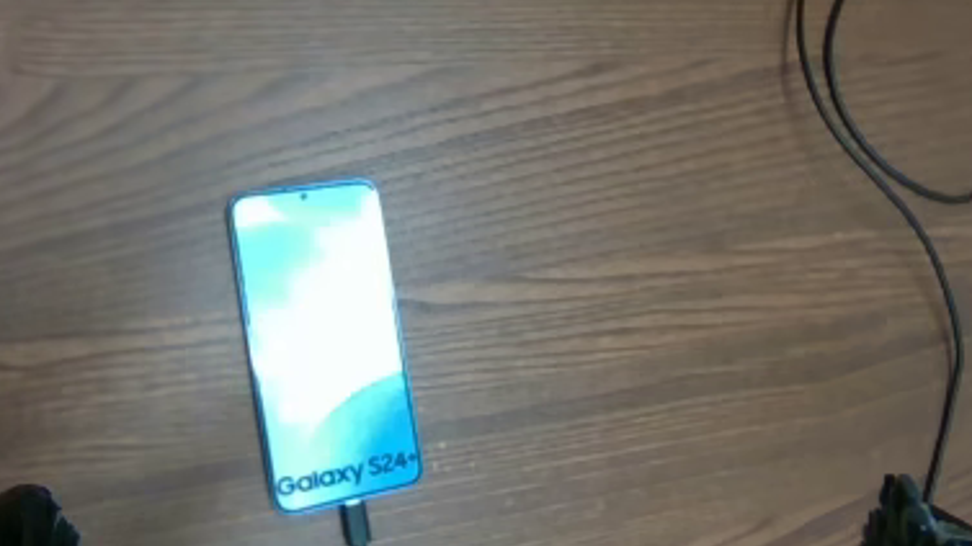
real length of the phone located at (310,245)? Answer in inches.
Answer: 6.2
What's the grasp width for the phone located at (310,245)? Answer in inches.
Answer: 3.0
